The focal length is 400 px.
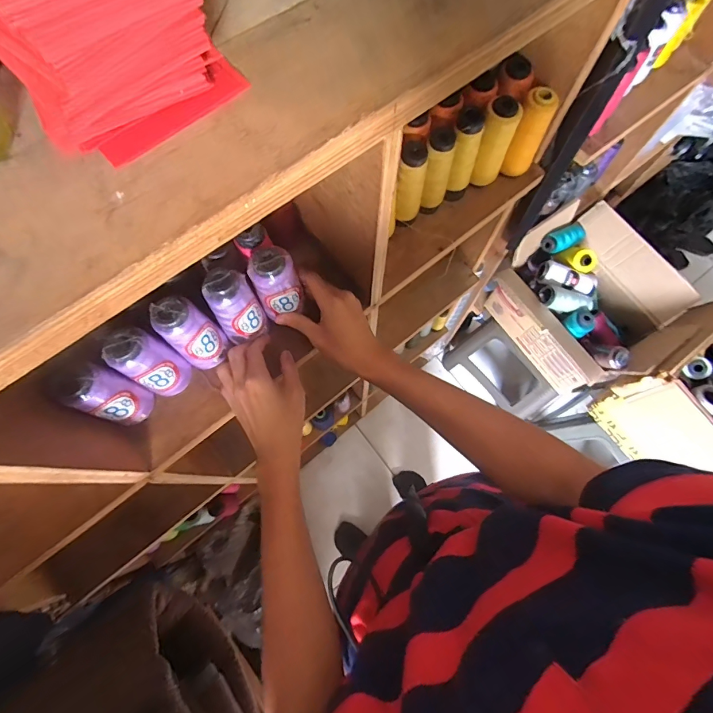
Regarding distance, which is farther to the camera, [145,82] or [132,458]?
[132,458]

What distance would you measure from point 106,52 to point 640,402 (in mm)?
957

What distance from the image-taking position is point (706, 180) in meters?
1.397

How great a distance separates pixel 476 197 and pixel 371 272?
231 mm

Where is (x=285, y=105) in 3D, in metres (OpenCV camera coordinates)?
(-0.042, -0.150, 0.238)

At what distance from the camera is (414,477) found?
1.345 metres

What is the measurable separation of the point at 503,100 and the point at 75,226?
460 mm

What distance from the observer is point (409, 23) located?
260mm

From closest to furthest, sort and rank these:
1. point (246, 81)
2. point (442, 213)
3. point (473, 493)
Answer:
1. point (246, 81)
2. point (473, 493)
3. point (442, 213)

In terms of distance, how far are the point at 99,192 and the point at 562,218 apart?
0.895m

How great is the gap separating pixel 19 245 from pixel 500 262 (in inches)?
35.37

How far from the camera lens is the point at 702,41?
68.4 centimetres

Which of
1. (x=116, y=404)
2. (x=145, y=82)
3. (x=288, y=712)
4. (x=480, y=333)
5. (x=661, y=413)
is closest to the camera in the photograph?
(x=145, y=82)

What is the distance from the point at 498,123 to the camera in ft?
1.543

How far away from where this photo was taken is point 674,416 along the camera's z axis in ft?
2.468

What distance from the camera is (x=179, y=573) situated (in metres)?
1.073

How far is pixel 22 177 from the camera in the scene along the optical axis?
0.222 meters

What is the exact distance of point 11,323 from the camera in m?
0.194

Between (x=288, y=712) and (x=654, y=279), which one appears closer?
(x=288, y=712)

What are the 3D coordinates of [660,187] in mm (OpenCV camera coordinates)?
(1033, -575, 1356)

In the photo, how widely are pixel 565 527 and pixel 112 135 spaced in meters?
0.392

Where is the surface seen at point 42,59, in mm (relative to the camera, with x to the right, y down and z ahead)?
(-138, -131, 176)

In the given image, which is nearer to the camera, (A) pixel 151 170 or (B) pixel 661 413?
(A) pixel 151 170
